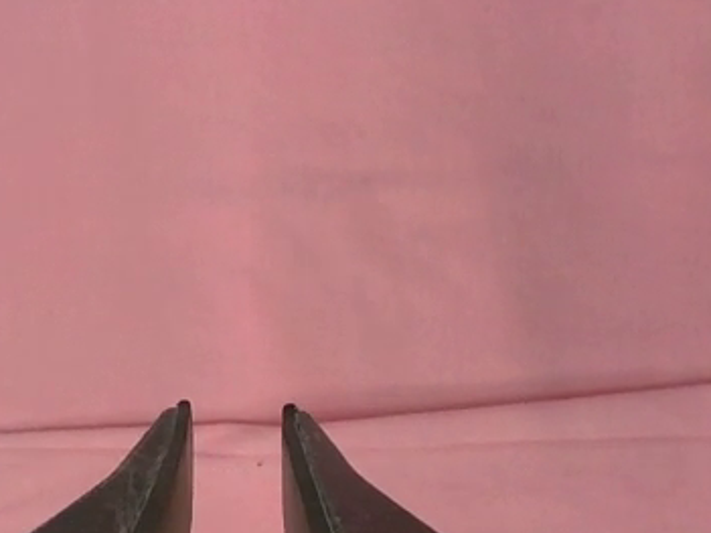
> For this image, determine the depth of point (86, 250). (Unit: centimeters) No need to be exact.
29
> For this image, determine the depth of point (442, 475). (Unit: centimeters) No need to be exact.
25
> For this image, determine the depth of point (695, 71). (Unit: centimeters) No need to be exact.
23
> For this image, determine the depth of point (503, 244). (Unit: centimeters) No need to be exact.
25
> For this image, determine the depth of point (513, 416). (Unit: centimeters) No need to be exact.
24
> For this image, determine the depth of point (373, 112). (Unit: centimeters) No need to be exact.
26
